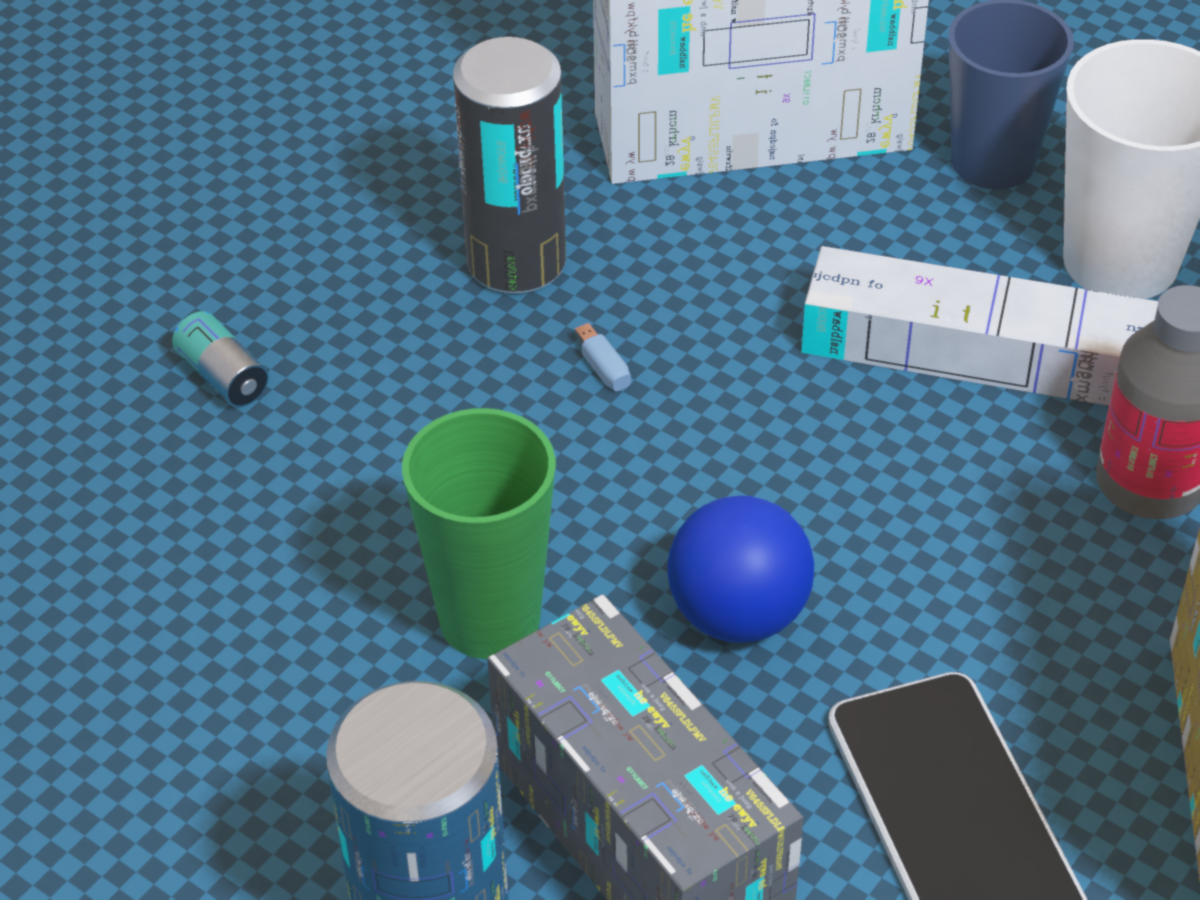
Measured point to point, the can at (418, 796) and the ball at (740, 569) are 0.22 metres apart.
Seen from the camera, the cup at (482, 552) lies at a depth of 1.04 metres.
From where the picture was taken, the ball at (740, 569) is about 1.07 metres away.
